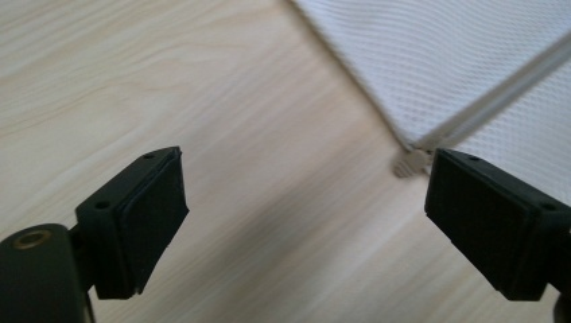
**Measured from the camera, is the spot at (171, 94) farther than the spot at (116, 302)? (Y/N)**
Y.

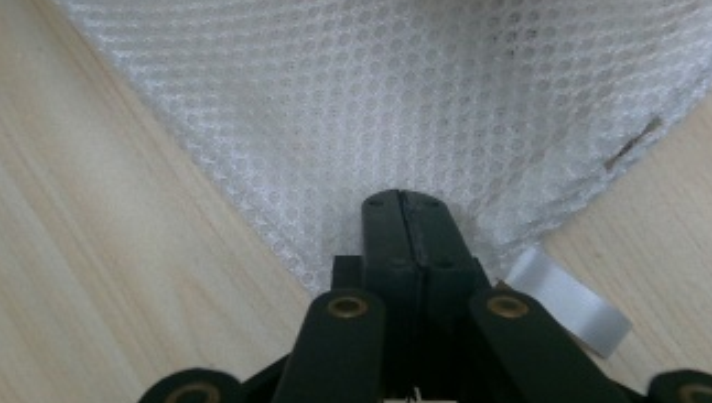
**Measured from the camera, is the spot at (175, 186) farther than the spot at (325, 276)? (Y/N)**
Y.

